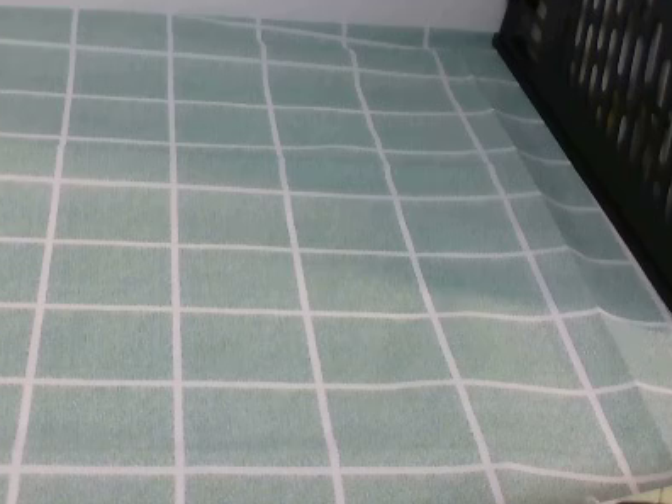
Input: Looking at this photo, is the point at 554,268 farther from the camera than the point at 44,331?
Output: Yes
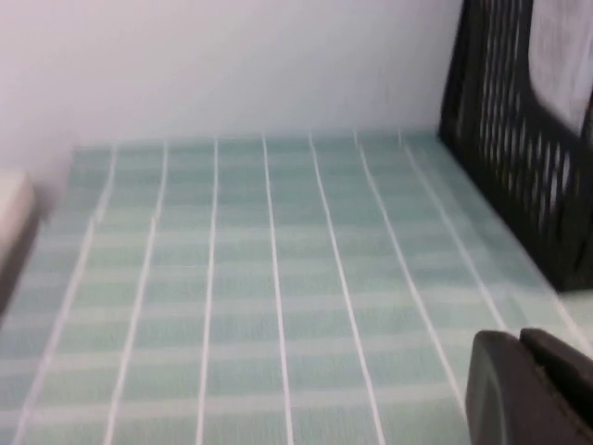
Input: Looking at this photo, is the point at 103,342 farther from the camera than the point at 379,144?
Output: No
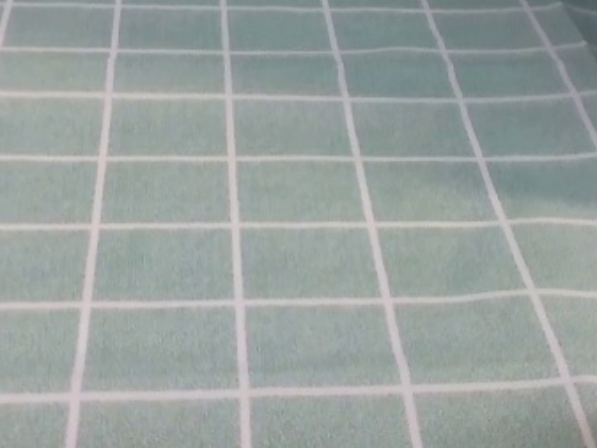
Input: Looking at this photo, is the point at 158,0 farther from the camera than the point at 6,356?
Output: Yes
